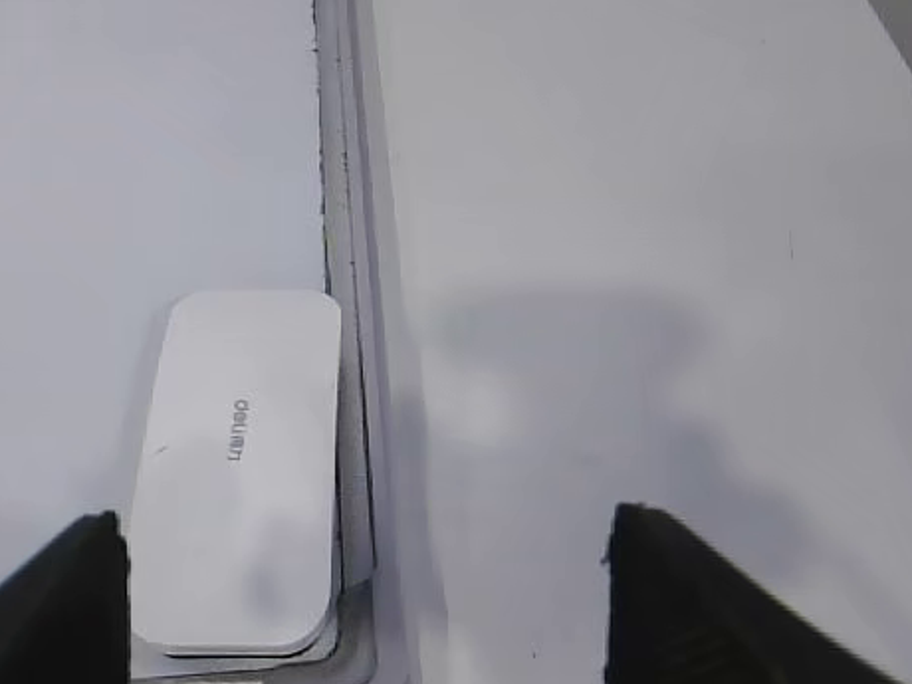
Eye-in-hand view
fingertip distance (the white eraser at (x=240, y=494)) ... 7.3 inches
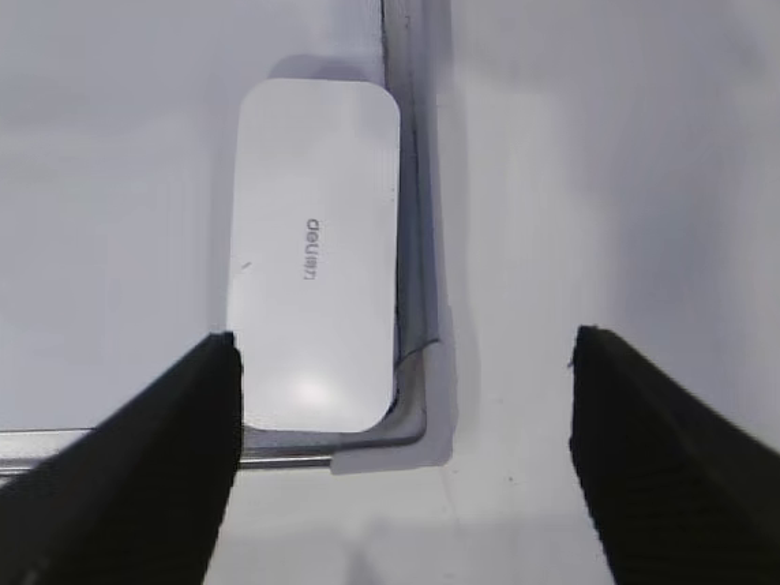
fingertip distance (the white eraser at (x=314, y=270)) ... 5.2 inches
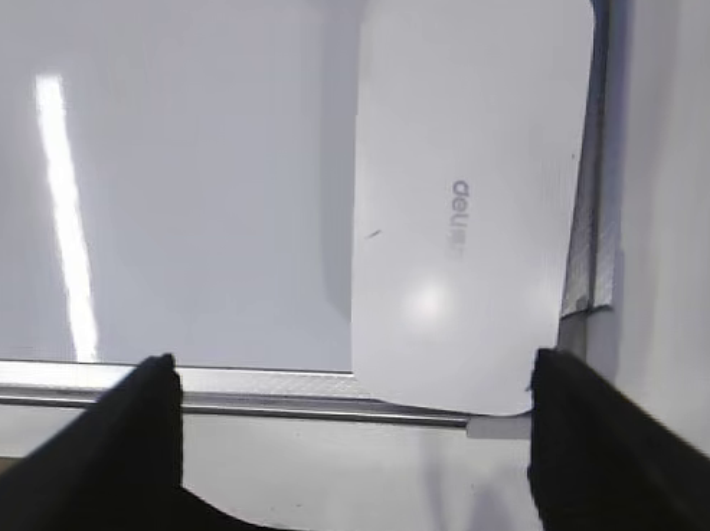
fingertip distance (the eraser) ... 3.9 inches
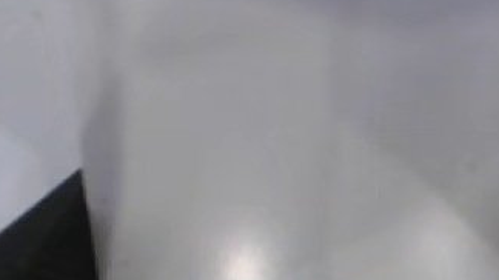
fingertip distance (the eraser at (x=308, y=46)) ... 1.4 inches
